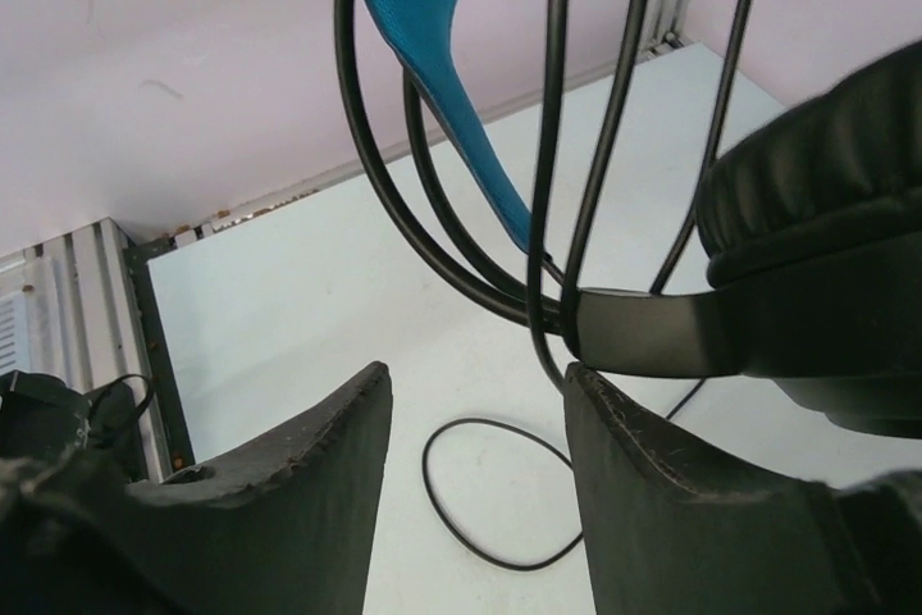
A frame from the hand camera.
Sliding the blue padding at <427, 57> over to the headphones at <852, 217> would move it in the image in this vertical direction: down.
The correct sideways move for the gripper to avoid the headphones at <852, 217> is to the left.
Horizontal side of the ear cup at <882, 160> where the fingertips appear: left
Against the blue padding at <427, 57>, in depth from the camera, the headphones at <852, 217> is closer.
